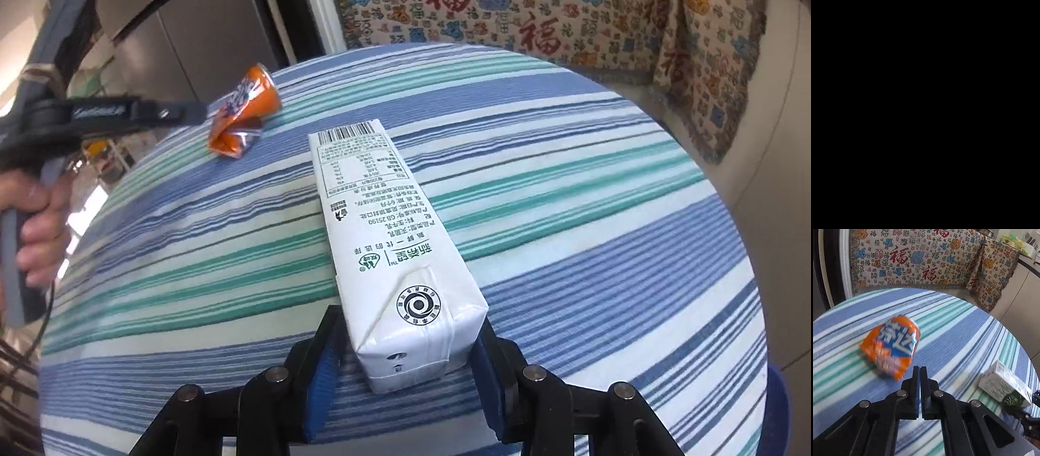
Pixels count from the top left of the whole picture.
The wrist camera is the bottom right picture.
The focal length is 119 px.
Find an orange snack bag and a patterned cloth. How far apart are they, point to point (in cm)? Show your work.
Orange snack bag: pixel (892, 349), depth ≈ 15.2 cm
Patterned cloth: pixel (917, 253), depth ≈ 60.2 cm
Offset in the image plane ≈ 52.7 cm
Depth offset = 60.2 − 15.2 = 45.0 cm
Straight-line distance = √(offset in the image plane² + depth offset²) = √(52.7² + 45.0²) = 69.3 cm
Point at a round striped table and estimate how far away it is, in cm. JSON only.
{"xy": [823, 358], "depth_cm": 15.2}
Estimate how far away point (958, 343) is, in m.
0.235
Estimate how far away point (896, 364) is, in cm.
14.8
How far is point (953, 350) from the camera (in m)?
0.222
